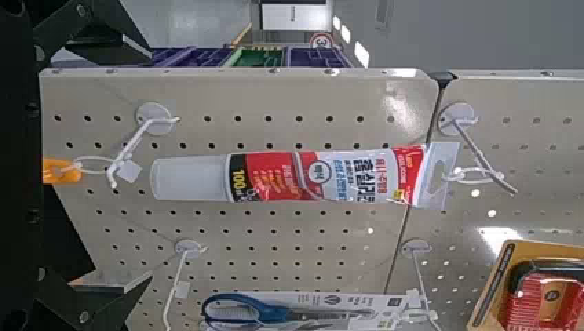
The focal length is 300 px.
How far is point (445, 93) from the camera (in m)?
0.269
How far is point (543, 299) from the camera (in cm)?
30.7
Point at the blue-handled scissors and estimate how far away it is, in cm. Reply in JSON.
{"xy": [249, 313], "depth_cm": 30.0}
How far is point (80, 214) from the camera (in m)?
0.346
